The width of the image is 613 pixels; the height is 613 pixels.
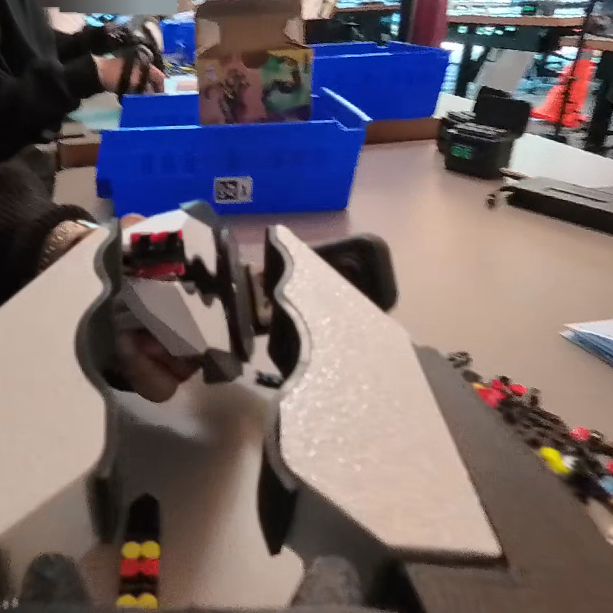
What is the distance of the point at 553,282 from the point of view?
1.668 feet

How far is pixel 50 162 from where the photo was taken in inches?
30.82

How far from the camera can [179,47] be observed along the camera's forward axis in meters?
1.104

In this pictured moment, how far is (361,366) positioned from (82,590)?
0.052 meters

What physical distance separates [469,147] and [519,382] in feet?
1.476

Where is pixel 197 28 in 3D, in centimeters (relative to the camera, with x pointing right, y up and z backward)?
(-13.7, 34.7, -64.1)

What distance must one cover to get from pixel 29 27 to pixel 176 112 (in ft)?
1.247

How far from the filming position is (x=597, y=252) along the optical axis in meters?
0.566

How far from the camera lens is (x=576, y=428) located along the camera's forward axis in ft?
1.117

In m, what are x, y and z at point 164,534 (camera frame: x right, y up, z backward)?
(-0.070, -0.107, -0.257)

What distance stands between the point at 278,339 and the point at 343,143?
50.9 cm

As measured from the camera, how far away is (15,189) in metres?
0.337

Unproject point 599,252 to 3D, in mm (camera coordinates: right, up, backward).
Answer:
(259, 54, -567)

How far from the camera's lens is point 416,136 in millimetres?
951

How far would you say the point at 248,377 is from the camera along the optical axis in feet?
1.195

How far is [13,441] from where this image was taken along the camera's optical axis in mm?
69
